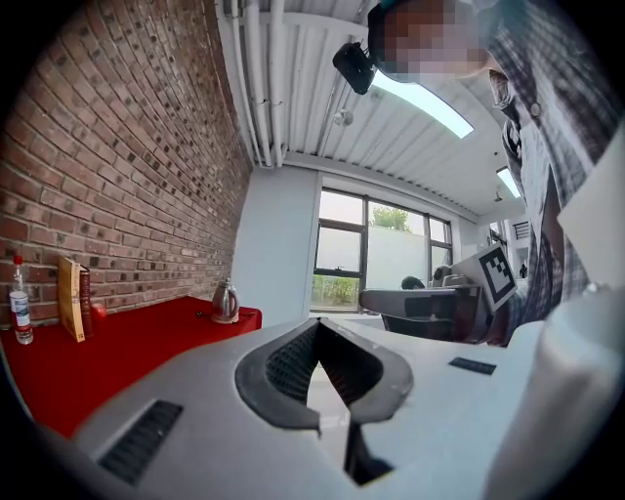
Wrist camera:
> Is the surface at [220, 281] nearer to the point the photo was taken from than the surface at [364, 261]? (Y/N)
Y
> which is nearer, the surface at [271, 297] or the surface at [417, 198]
the surface at [271, 297]
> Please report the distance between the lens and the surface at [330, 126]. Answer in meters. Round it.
about 1.6 meters
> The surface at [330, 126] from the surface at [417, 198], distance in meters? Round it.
about 2.2 meters
